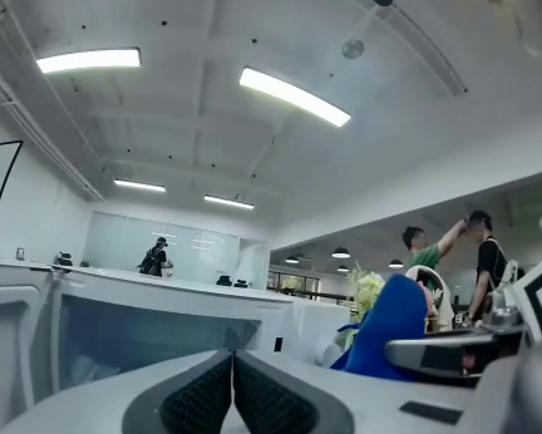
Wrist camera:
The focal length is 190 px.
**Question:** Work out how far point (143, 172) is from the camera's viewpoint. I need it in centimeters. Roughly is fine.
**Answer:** about 448 cm

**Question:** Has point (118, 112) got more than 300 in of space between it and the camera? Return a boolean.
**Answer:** false

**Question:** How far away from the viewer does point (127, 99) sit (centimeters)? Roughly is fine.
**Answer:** about 259 cm

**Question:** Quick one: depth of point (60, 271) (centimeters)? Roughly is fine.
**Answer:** about 14 cm

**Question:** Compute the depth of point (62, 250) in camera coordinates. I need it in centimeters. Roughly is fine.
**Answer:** about 270 cm

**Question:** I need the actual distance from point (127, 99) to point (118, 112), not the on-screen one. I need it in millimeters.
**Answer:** about 430 mm

